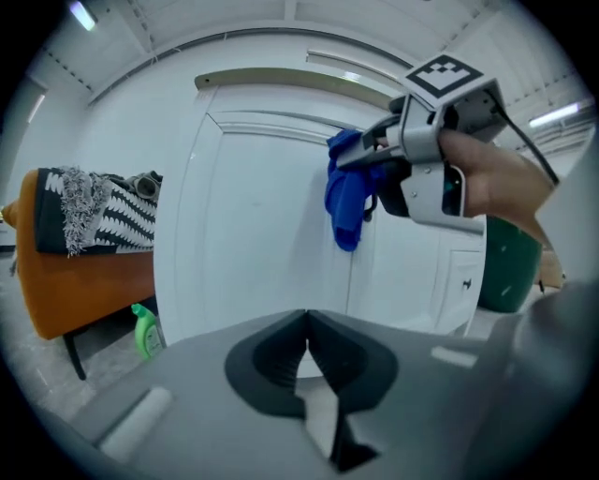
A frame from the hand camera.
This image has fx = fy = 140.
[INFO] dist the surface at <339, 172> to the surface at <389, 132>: 8 cm.
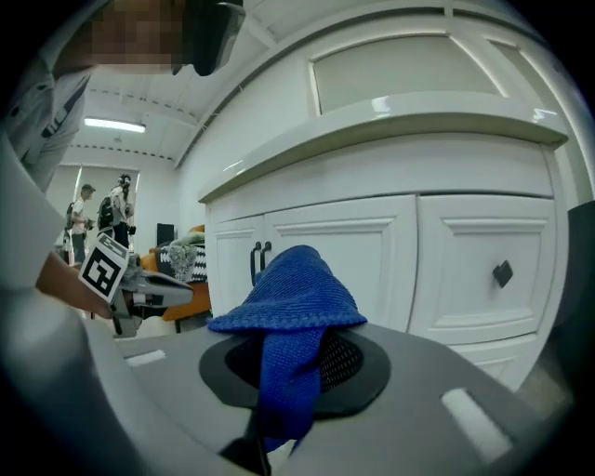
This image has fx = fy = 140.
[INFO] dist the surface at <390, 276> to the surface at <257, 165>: 32 cm.
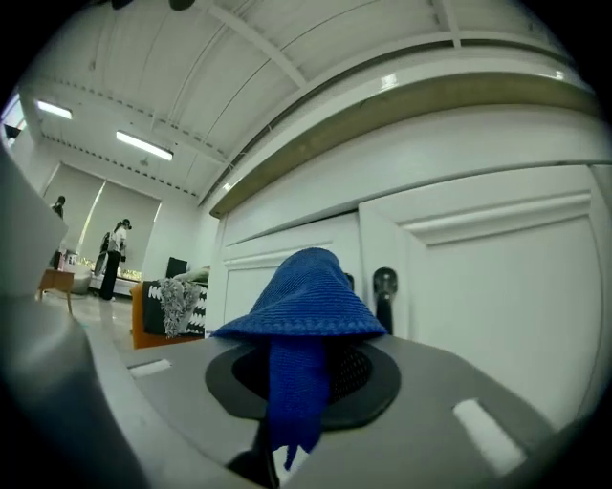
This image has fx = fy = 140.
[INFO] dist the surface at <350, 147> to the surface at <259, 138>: 247 cm.
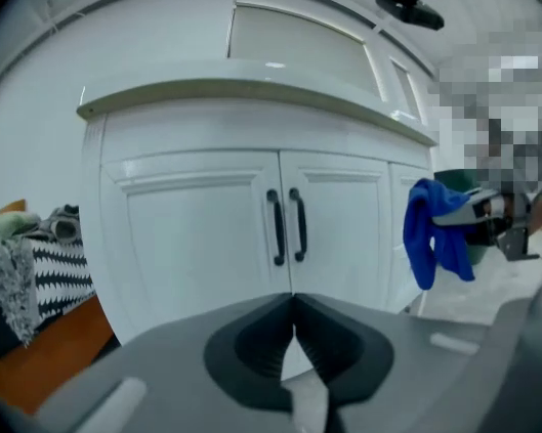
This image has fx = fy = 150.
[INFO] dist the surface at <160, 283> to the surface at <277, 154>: 28 cm.
